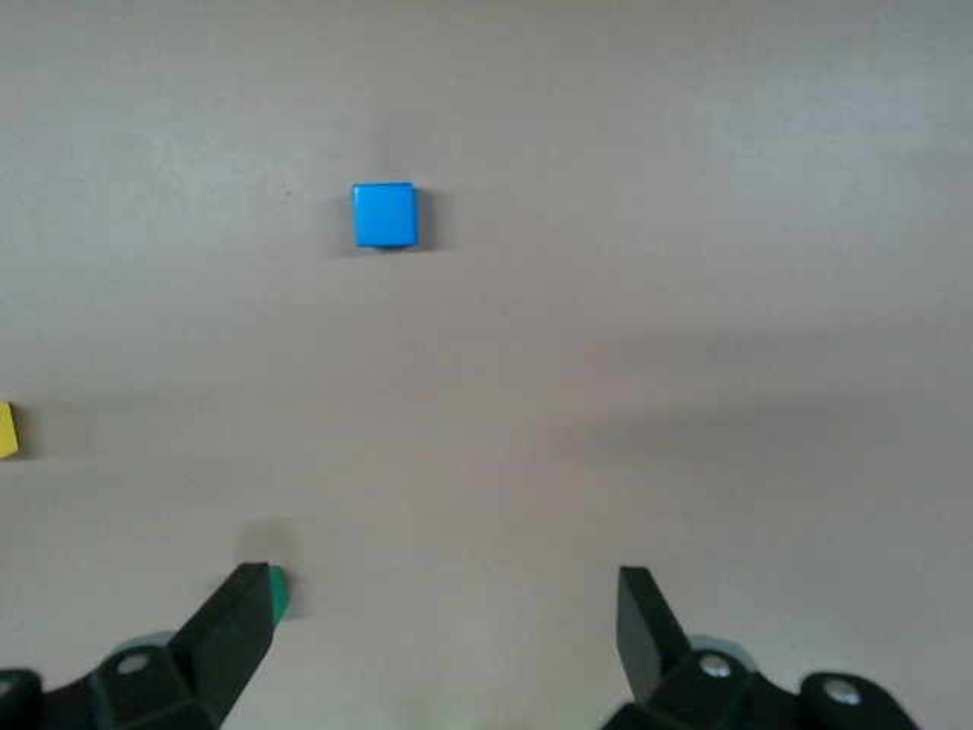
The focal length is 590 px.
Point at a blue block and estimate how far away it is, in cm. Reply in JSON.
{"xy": [386, 221], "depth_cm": 48.0}
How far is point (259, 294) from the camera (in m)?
0.539
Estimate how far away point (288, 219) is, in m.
0.525
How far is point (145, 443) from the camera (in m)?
0.568
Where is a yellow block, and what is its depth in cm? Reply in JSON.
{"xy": [8, 434], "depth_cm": 55.1}
